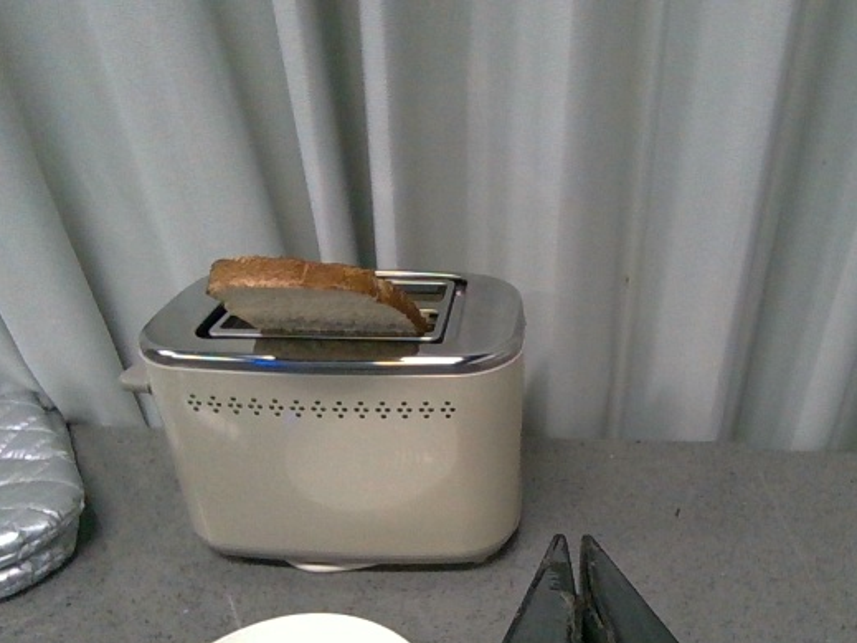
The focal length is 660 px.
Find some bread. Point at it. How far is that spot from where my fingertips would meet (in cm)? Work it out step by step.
Where the fingertips would meet: at (553, 552), depth ≈ 10.0 cm
Bread: at (286, 296), depth ≈ 34.6 cm
Forward = object depth − fingertip depth = 34.6 − 10.0 = 24.6 cm
Right of the fingertips ≈ -12.1 cm
Down from the fingertips ≈ -7.9 cm
Distance = √(forward² + right² + down²) = √(24.6² + (-12.1)² + (-7.9)²) = 28.5 cm
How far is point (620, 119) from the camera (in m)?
0.536
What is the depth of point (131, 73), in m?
0.490
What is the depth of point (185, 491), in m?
0.461
